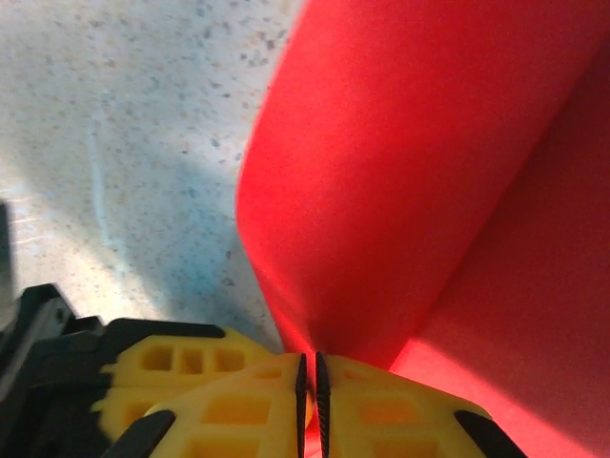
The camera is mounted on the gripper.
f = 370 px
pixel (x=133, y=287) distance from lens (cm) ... 20.9
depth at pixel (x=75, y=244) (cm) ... 25.3
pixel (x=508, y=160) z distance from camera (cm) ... 7.5
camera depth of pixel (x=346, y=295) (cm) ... 10.7
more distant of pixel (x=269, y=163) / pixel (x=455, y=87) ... pixel (x=269, y=163)
